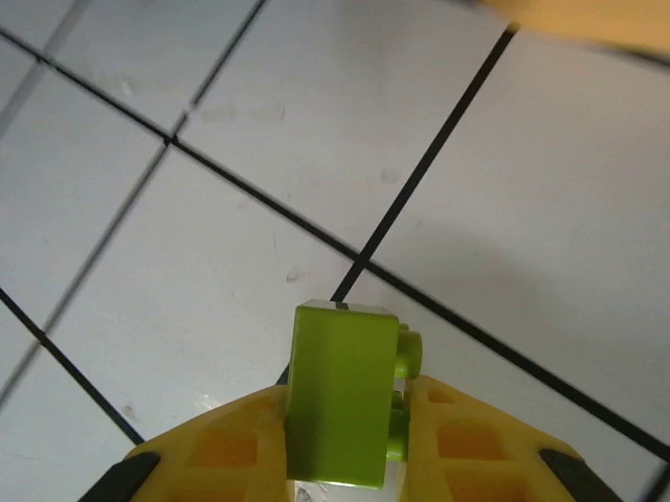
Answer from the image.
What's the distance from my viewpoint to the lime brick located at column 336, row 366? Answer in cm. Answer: 7cm.
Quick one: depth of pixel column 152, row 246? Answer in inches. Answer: 7in.
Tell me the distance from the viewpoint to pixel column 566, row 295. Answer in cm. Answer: 12cm.
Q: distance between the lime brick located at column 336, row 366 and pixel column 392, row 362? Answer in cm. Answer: 1cm.
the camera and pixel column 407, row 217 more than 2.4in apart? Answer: Yes.
